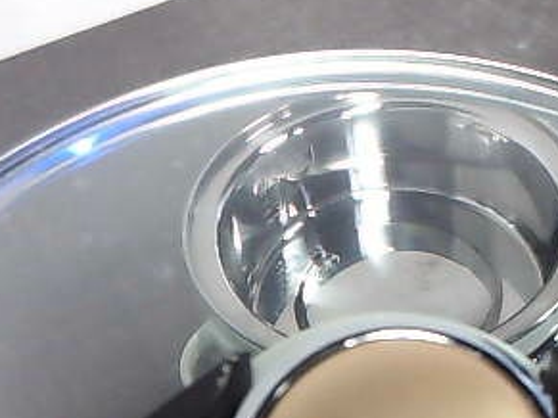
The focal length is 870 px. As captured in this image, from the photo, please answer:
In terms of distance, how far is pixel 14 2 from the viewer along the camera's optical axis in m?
0.86

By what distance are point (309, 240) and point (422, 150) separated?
1.30 inches

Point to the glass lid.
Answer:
(22,319)

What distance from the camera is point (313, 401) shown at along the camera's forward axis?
4.14 inches

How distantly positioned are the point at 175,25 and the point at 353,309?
73.8cm

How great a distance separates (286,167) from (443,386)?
0.333 ft

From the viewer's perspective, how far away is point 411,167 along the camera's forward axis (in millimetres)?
197

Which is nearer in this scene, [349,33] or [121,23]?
[349,33]

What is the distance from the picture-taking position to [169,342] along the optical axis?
0.60 metres

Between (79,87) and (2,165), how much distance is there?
0.68m

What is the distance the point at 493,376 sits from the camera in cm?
10.4

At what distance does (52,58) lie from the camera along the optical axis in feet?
2.89

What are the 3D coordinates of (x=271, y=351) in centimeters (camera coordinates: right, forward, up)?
(-0.1, 11.9, -1.9)

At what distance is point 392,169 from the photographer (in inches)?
7.80

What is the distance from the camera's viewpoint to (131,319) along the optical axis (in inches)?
23.13

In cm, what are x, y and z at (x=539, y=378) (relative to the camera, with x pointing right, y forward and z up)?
(3.5, 11.5, -2.3)
